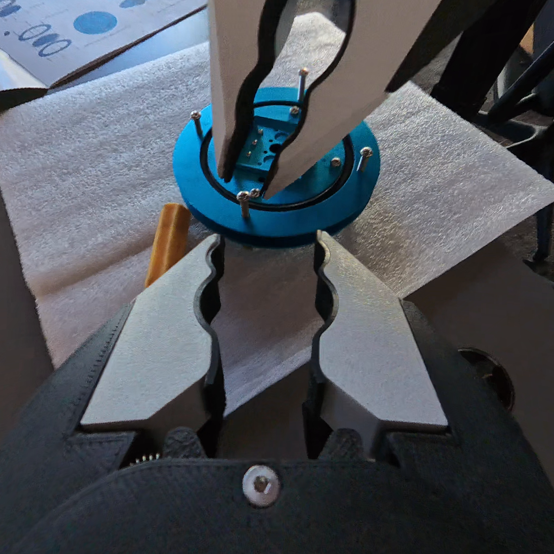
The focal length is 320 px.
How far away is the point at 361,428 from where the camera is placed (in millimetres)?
67

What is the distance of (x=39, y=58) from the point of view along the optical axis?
0.265 metres

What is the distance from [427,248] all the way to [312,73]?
177mm

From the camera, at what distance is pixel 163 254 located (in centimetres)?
16.3

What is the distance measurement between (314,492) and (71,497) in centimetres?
4.0

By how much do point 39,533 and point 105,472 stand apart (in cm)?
1.1

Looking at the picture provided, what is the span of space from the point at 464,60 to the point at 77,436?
675 millimetres

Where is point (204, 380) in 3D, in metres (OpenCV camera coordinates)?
(-0.016, 0.023, 0.072)

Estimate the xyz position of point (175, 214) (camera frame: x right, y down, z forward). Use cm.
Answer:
(-5.6, -3.5, 17.3)

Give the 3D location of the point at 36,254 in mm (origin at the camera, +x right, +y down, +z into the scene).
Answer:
(-139, -13, 181)

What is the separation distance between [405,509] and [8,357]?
0.190m

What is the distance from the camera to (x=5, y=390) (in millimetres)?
152

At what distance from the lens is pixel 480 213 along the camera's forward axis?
0.197 meters

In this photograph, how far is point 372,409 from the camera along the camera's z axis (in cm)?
6.6

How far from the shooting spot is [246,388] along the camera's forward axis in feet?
0.499

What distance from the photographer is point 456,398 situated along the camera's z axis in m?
0.069

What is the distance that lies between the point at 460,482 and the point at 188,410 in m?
0.053

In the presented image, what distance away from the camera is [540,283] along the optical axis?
0.181m
